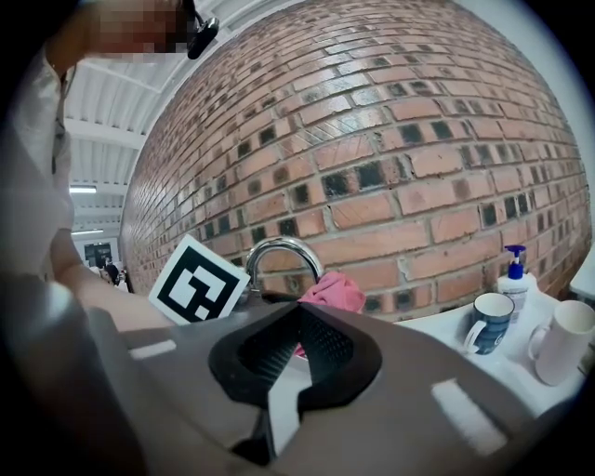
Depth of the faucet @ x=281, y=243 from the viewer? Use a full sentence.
In camera coordinates, the faucet @ x=281, y=243 has a depth of 0.208m.

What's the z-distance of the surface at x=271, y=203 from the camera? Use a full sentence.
Measured from the camera, the surface at x=271, y=203 is 0.307m away.

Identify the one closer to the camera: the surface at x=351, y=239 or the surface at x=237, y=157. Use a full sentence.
Of the surface at x=237, y=157 and the surface at x=351, y=239, the one nearer the lens is the surface at x=351, y=239.

